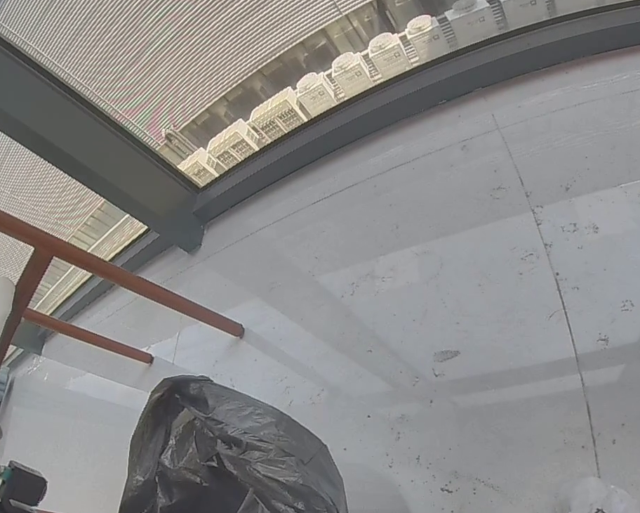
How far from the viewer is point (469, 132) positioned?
679mm

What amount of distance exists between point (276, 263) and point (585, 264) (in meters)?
0.555

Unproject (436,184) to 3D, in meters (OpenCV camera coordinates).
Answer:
(0.204, -0.133, 0.641)

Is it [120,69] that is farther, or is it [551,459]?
[120,69]

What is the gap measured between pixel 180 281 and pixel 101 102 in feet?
1.678

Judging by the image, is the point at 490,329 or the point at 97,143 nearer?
the point at 490,329

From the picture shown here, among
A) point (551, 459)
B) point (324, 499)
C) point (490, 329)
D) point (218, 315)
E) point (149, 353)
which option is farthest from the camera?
point (149, 353)

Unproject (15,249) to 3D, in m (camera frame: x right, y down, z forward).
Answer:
(-1.174, -0.097, 1.205)

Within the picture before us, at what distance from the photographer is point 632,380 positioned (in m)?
0.306

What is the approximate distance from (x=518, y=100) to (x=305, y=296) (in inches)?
22.41

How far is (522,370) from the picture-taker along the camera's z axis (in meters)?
0.389

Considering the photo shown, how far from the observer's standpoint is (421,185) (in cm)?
65.9

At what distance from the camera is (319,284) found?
0.648m

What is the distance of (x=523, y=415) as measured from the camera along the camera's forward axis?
35.7 cm

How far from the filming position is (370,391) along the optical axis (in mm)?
488

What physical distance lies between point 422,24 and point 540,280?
589 mm

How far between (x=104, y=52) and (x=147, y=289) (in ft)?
1.949

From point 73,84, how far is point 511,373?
108.0 centimetres

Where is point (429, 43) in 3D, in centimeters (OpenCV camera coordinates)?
(22.9, -48.1, 76.6)

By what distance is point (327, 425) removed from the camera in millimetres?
489

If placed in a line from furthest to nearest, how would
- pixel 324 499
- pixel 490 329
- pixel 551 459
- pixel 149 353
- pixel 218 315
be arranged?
1. pixel 149 353
2. pixel 218 315
3. pixel 490 329
4. pixel 551 459
5. pixel 324 499

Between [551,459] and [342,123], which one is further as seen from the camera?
[342,123]

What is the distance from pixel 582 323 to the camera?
0.378 meters
